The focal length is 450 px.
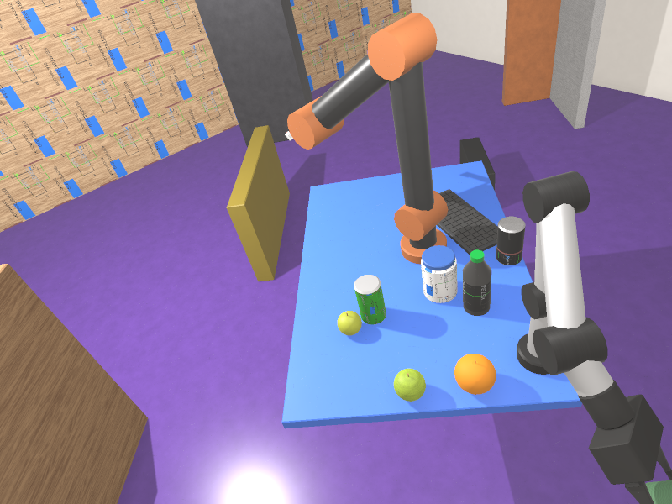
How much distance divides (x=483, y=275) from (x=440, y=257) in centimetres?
11.6

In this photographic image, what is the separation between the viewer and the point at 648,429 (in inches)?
25.85

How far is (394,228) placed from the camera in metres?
1.428

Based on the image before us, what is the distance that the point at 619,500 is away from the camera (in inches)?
53.06

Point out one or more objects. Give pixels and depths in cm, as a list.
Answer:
- jar (439, 274): 109.4 cm
- bottle (476, 285): 104.6 cm
- keyboard (467, 224): 135.0 cm
- can (370, 299): 109.1 cm

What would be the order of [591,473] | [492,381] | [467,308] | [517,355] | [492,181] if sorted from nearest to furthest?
[492,381] → [517,355] → [467,308] → [591,473] → [492,181]

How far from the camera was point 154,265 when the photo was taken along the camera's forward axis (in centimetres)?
266.0

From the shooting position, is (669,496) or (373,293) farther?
(373,293)

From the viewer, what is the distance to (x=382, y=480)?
1.517 metres

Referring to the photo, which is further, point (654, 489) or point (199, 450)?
point (199, 450)

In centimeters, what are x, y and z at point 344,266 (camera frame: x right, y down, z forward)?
(2.6, 4.3, 134.1)

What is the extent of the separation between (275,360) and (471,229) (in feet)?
3.502

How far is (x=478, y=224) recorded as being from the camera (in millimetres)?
1341

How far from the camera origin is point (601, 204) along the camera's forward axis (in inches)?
91.29

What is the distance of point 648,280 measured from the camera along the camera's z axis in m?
1.913

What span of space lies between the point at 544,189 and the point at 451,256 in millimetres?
396

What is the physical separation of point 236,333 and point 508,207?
1.562 metres

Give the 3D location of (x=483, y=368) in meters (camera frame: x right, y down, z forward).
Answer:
(0.300, 0.236, 0.923)
